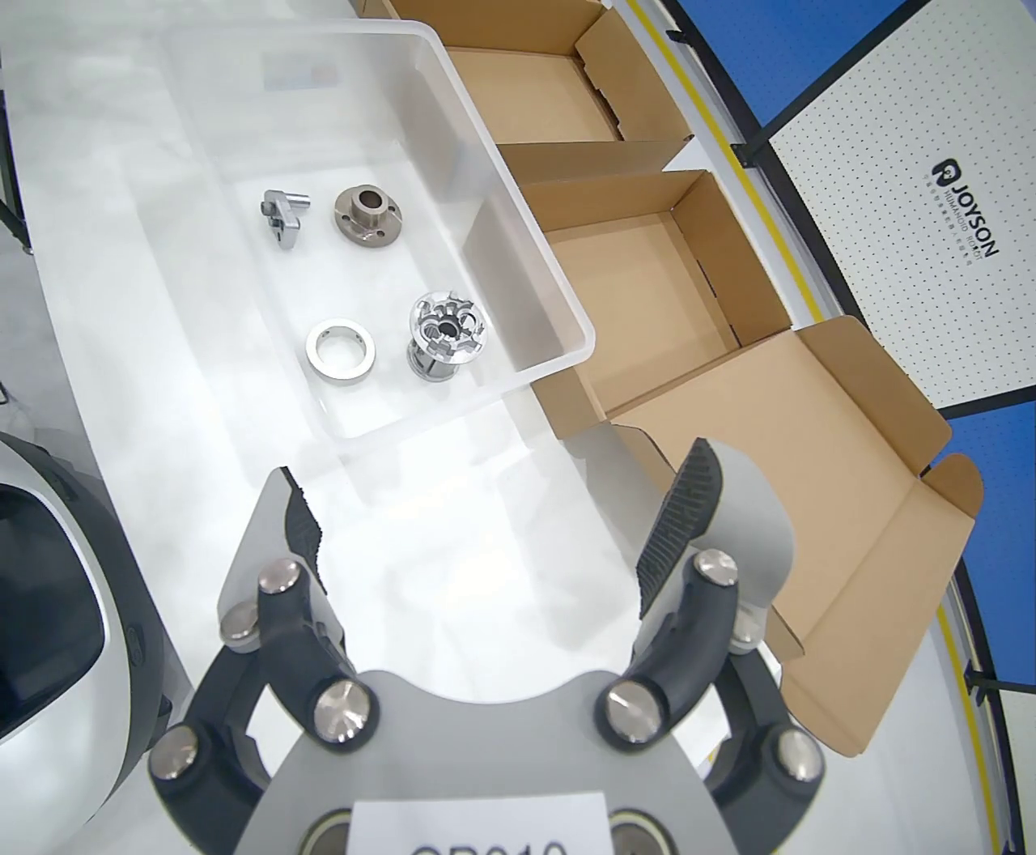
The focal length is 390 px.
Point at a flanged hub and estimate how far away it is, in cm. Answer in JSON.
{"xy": [366, 215], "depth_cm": 31.1}
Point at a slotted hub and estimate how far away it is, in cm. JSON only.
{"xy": [443, 331], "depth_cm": 27.9}
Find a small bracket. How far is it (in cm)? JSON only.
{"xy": [284, 215], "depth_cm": 28.7}
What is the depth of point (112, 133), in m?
0.265
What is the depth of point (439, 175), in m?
0.349
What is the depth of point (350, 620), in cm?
26.1
